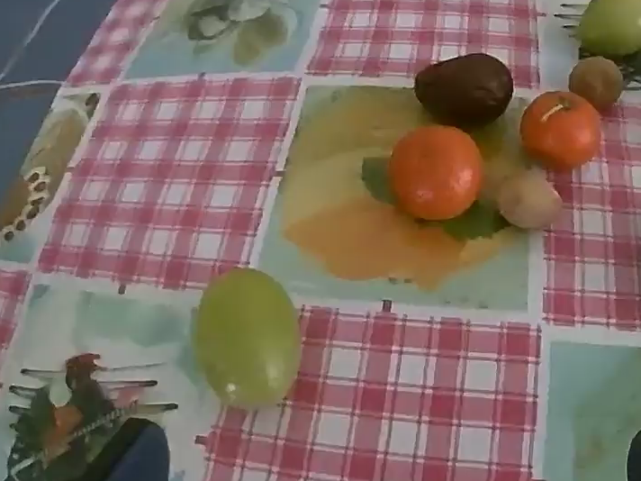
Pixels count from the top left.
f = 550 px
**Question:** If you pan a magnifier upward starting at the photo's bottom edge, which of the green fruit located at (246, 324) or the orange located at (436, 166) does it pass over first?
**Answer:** The green fruit.

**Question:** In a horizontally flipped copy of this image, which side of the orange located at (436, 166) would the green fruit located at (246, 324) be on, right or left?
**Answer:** Right.

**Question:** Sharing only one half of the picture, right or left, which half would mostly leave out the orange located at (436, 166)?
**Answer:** Left.

